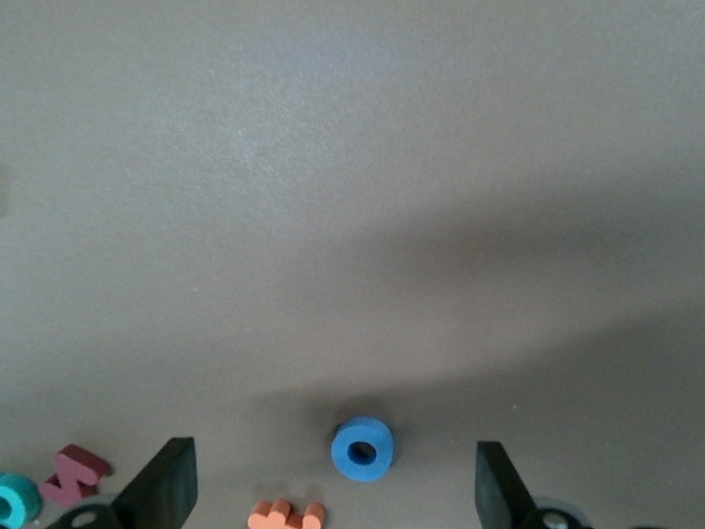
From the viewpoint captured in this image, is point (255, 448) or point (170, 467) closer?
point (170, 467)

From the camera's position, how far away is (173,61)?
18.0 centimetres

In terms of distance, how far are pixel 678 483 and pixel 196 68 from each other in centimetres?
24.4

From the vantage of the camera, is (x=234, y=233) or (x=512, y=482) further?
(x=234, y=233)

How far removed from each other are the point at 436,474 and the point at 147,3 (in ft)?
0.696

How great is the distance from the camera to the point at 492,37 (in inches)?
6.43

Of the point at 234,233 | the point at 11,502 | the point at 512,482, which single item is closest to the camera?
the point at 512,482

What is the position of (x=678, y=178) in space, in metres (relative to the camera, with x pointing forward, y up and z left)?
(0.162, 0.030, -0.114)

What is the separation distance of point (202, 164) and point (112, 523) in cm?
12.4

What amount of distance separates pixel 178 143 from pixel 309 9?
0.226ft

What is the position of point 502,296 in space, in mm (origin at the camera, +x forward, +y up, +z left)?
(177, -12, -56)

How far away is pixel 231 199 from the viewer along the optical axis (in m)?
0.185

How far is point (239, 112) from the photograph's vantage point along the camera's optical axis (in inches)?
7.07

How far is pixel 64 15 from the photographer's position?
183 mm

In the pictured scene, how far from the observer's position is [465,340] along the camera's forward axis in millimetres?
181

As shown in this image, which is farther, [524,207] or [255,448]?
[255,448]

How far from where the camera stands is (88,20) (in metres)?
0.182

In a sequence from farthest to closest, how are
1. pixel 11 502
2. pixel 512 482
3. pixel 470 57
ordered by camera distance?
pixel 11 502 → pixel 470 57 → pixel 512 482

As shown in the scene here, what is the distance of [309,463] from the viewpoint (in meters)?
0.199

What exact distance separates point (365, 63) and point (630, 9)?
9.0cm

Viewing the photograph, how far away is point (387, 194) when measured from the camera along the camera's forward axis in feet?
0.580

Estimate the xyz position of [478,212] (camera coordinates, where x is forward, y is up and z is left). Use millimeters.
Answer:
(173, 19, -46)

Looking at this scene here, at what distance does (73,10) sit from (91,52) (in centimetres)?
1.6
